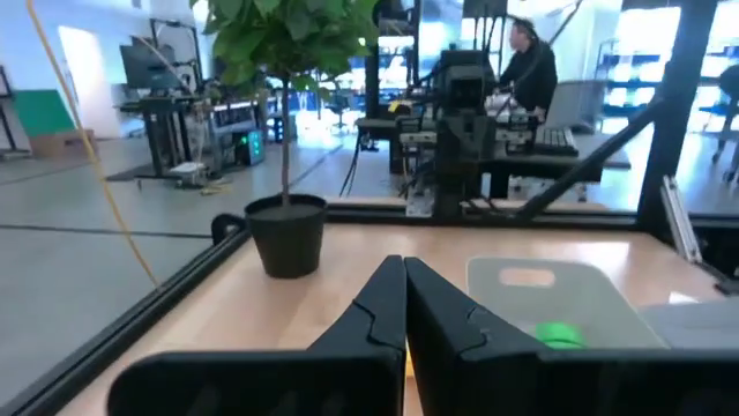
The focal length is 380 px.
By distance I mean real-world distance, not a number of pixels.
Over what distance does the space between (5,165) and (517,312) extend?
691.3cm

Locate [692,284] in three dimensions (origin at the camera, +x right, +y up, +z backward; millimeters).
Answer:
(438, -100, -506)

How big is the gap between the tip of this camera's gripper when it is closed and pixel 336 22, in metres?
0.385

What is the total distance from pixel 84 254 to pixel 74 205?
141.5 cm

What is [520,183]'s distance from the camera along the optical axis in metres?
1.047

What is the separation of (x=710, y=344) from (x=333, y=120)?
5686 mm

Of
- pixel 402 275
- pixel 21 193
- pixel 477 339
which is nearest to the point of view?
pixel 477 339

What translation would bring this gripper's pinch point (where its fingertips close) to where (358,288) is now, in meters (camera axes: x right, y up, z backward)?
(-0.029, -0.086, -0.404)

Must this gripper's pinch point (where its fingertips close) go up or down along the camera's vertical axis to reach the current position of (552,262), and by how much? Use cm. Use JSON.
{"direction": "down", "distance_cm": 3.8}

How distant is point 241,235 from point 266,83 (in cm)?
30.1

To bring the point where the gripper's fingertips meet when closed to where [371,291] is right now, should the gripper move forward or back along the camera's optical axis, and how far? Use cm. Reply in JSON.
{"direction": "back", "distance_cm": 2.8}

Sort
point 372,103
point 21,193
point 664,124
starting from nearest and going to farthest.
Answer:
1. point 664,124
2. point 372,103
3. point 21,193

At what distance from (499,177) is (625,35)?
316.7 cm

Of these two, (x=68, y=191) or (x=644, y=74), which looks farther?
(x=68, y=191)

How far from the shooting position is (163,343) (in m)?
0.407

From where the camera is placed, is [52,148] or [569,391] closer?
[569,391]

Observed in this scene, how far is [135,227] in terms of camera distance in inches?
123.20

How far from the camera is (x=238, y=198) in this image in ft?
12.654

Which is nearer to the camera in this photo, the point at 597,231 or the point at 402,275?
the point at 402,275

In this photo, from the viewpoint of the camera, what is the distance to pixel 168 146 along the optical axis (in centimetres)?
454.7

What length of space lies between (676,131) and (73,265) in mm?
3155

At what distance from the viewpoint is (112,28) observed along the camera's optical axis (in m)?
5.054

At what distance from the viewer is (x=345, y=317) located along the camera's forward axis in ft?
0.229

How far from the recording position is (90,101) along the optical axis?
5194 millimetres

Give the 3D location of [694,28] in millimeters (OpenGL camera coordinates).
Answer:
(487, 277, -560)

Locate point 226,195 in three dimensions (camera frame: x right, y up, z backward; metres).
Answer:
(-1.523, 0.165, -3.904)

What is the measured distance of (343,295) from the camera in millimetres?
498
